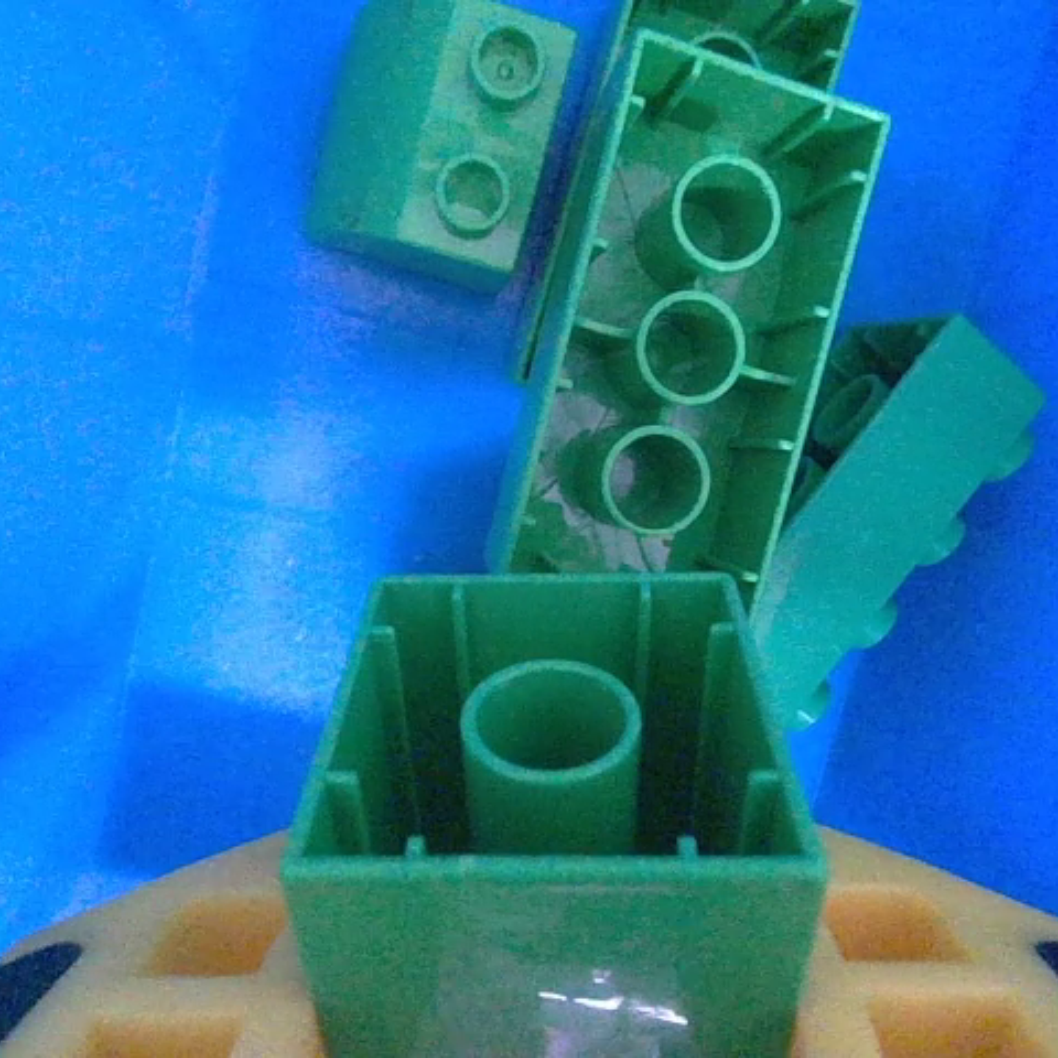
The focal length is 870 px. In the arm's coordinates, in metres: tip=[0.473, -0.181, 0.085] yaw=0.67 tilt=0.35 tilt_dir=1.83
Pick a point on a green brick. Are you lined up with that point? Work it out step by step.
Green brick: at (450, 82)
Where the gripper would land: (501, 691)
Error right in the picture: about -0.007 m
Error up in the picture: about 0.087 m
Picture right, in the arm's axes = (cos(yaw), sin(yaw)) = (cos(0.67), sin(0.67)) = (0.784, 0.621)
Picture up, in the arm's axes = (-sin(yaw), cos(yaw)) = (-0.621, 0.784)
Move = error right * picture right + error up * picture up = -0.007 * (0.784, 0.621) + 0.087 * (-0.621, 0.784) = (-0.060, 0.064) m
Target = tip + move = (0.473, -0.181) + (-0.060, 0.064) = (0.413, -0.117) m
Distance to move = sqrt((-0.060)^2 + 0.064^2) = 0.088 m
Lined up (within 0.02 m)? 0.088 >= 0.02, so no
